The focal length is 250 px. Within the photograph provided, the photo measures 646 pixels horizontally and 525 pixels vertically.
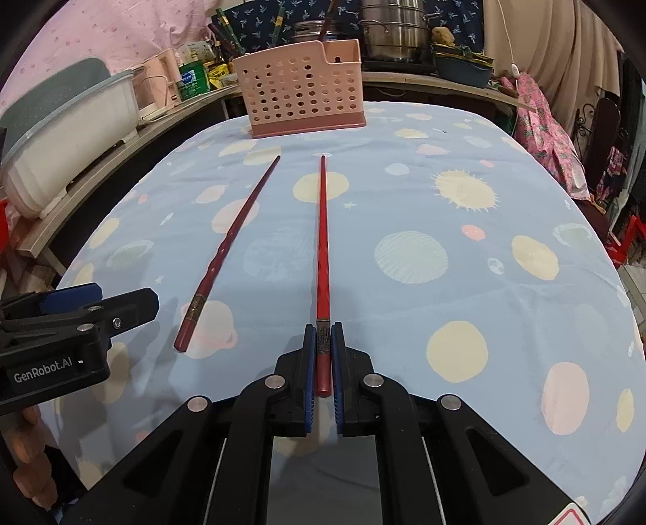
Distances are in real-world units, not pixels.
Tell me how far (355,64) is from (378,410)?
0.38 m

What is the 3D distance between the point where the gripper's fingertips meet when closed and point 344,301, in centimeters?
2.5

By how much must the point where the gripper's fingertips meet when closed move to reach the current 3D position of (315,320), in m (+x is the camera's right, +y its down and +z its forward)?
(-0.006, -0.010, 0.007)

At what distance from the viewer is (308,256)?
6.60 inches

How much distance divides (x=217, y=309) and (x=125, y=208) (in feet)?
0.95

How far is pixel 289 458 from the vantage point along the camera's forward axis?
9.0 centimetres

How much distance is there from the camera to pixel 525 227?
0.527 feet

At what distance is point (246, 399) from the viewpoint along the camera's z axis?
64 millimetres

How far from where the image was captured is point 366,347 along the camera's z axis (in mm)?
123

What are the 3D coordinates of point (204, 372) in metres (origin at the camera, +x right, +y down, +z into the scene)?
(-0.068, 0.057, 0.122)

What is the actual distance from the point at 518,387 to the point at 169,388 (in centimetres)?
19.5

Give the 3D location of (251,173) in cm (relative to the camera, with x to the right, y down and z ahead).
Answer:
(-8.3, -11.2, 26.2)

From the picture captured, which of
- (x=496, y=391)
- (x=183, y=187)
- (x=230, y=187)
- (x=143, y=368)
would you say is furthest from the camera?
(x=183, y=187)

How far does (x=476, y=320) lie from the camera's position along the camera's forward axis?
12.1cm

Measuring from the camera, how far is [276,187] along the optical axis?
23.1 centimetres

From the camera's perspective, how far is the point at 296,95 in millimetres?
299

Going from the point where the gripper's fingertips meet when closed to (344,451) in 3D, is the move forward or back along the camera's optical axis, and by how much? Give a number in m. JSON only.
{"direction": "back", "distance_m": 0.039}

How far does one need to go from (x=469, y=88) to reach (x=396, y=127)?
58.7 centimetres

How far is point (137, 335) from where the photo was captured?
0.14 m

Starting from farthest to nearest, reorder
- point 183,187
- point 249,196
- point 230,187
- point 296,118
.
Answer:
point 296,118
point 183,187
point 230,187
point 249,196

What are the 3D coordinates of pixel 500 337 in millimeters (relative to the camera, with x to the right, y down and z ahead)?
(98, 37, 112)

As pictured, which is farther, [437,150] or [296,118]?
[296,118]

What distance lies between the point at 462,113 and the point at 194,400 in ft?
1.93

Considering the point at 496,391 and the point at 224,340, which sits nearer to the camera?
the point at 496,391

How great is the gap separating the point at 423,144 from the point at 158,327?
0.33m

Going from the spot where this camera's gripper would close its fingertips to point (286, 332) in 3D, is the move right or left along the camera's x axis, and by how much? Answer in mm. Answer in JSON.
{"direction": "left", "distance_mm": 22}

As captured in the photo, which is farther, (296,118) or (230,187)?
(296,118)
